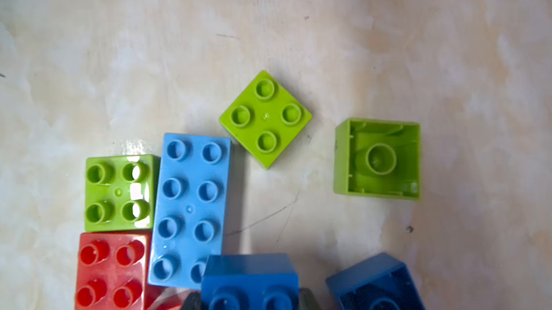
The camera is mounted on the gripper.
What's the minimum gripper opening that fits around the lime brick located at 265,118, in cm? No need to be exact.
I'd estimate 3 cm.
